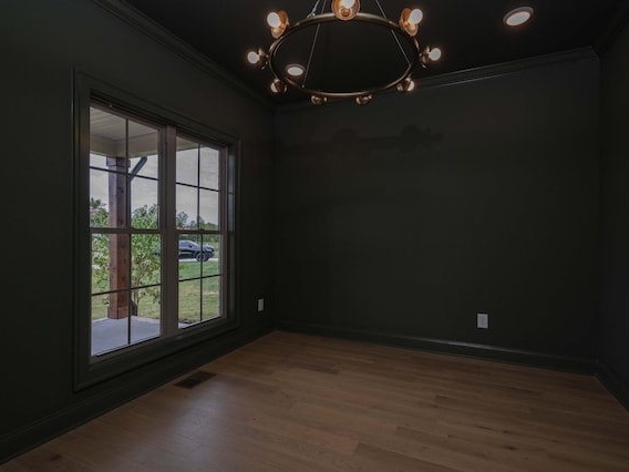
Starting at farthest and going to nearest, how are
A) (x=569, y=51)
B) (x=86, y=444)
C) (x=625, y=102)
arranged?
(x=569, y=51), (x=625, y=102), (x=86, y=444)

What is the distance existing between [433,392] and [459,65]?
2.87 m

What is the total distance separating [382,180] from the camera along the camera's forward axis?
3.58 m

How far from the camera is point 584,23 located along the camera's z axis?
2.41m

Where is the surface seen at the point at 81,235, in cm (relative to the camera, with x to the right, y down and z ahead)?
(-146, 0, 214)

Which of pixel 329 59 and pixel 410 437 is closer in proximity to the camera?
pixel 410 437

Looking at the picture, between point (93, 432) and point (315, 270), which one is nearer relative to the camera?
point (93, 432)

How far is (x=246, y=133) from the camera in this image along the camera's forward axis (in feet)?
12.0

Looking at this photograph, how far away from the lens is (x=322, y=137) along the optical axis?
12.7 ft

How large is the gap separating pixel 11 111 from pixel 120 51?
86 cm

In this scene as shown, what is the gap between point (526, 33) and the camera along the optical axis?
2.55 metres

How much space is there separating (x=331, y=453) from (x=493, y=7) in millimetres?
3044

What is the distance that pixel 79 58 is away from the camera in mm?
2128

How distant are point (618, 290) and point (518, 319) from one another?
2.60ft

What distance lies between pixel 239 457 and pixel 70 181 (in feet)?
6.20

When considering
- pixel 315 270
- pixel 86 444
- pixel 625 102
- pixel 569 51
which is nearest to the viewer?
pixel 86 444

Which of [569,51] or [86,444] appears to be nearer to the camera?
[86,444]

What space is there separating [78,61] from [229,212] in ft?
5.68

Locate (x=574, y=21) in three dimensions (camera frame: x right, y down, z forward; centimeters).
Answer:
(191, -158, 239)

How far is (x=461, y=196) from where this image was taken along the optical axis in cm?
324

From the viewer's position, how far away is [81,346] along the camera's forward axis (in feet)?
7.05

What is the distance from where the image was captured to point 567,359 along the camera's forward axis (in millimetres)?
2837

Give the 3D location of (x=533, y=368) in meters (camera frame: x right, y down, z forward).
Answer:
(1.96, 1.19, 2.93)
